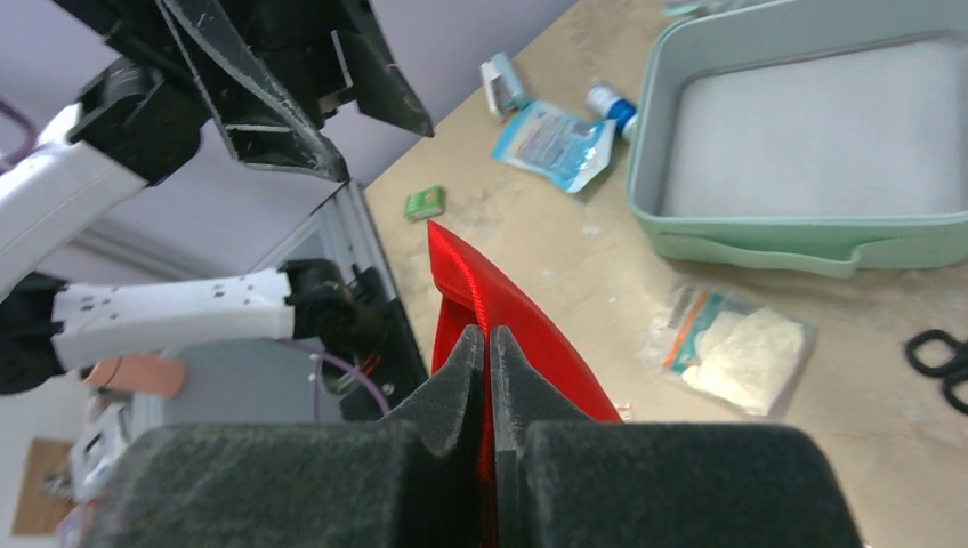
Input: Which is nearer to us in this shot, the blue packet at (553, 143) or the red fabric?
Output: the red fabric
